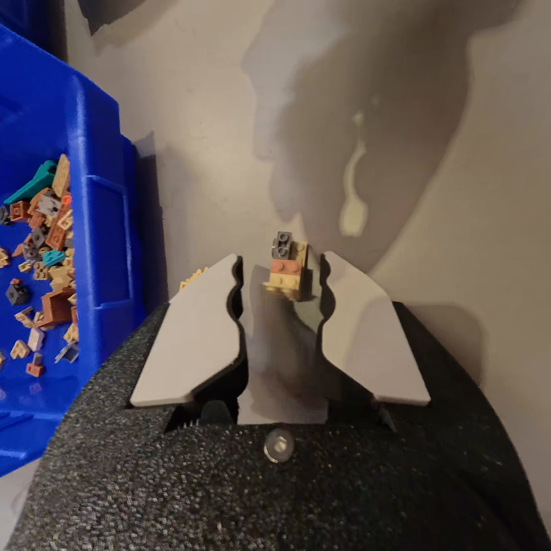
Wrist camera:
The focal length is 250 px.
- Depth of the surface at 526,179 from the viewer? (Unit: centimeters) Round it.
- I'd estimate 12 centimeters.
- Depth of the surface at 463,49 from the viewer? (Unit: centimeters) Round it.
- 13 centimeters, roughly.
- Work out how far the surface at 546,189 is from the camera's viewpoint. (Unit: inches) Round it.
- Roughly 4 inches.
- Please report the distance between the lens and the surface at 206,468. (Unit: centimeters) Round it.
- It's about 5 centimeters away.
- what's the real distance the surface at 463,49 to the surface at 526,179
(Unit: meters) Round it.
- It's about 0.08 meters.
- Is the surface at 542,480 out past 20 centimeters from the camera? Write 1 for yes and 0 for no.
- 0
